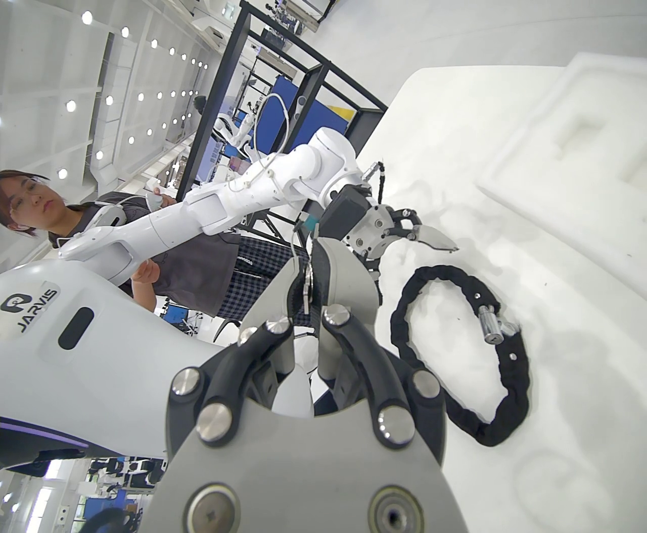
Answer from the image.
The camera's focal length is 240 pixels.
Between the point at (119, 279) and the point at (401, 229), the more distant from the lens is the point at (119, 279).
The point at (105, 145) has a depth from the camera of one hundred ninety-nine inches.
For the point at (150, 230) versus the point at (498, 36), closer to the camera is the point at (150, 230).
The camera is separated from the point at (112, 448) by thirteen inches.
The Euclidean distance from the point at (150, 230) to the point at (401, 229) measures nineteen inches.
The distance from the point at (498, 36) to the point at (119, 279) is seventy-four inches.
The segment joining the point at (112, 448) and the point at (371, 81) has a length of one hundred eleven inches.
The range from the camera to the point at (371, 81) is eighty-seven inches.
